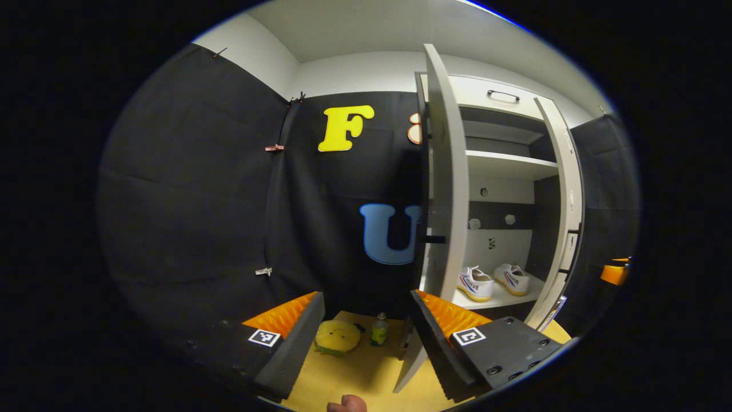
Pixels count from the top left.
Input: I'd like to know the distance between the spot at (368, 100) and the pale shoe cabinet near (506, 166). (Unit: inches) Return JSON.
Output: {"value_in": 33.8}
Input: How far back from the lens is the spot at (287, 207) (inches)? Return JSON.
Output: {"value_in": 34.7}
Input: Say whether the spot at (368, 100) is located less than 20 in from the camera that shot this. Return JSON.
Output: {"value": false}
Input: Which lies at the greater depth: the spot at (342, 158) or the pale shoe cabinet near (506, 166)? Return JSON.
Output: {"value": "spot at (342, 158)"}
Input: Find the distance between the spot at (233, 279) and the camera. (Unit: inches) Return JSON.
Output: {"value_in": 22.7}
